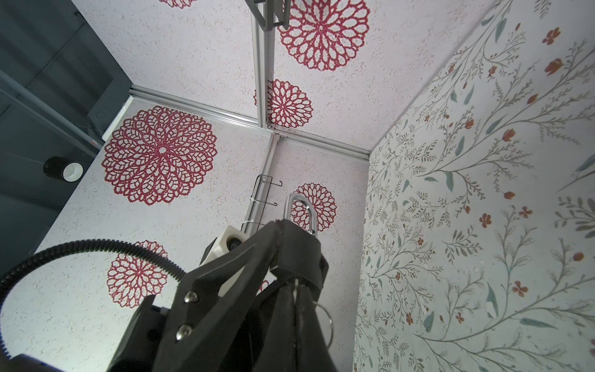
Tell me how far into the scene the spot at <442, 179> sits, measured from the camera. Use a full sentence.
The spot at <442, 179> appears at a camera distance of 36.3 centimetres.
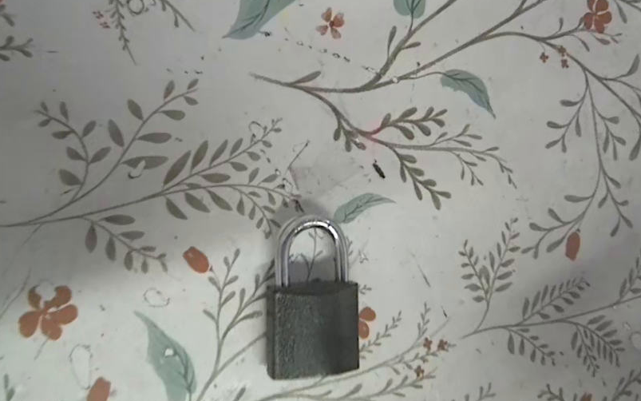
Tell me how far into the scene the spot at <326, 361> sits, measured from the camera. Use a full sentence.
The spot at <326, 361> appears at a camera distance of 18.3 centimetres.
